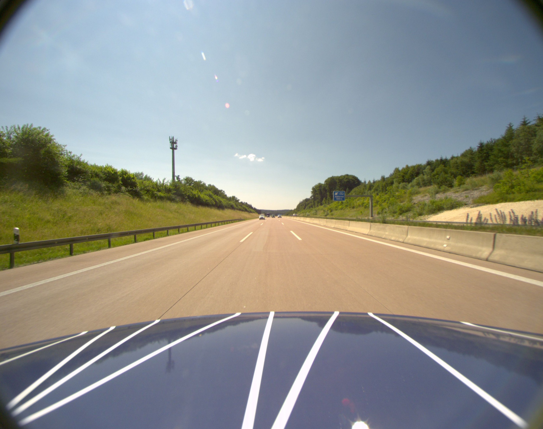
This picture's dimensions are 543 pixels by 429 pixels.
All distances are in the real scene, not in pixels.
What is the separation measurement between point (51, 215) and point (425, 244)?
22.1 m

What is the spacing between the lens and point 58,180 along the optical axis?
1765 cm

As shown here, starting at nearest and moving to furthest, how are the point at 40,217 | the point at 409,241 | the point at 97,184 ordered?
the point at 409,241
the point at 40,217
the point at 97,184

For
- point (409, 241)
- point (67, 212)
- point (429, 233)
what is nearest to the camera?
point (429, 233)

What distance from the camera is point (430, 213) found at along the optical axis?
127ft

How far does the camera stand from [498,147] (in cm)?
5217

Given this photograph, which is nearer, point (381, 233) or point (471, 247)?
point (471, 247)

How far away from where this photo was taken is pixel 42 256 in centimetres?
908

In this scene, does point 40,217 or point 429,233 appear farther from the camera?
point 40,217

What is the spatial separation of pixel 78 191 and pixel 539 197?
180 ft

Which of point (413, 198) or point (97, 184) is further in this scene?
point (413, 198)

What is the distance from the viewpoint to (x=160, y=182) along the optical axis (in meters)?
44.2

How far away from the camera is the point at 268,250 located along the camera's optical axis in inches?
349

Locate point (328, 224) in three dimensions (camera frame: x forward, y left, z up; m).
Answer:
(22.06, -6.45, -0.87)

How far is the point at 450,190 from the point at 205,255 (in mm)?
60520

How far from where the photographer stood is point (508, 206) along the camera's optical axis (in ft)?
88.0

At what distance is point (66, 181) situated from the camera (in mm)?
18151

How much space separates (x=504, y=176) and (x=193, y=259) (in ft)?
161

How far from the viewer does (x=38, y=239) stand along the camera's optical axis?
10.0 meters

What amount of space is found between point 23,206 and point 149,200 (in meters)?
17.9

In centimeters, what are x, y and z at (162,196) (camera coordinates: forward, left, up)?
(3406, 1963, 360)

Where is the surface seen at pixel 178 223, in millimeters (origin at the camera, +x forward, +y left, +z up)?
(24554, 12084, -916)

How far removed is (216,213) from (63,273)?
159 ft
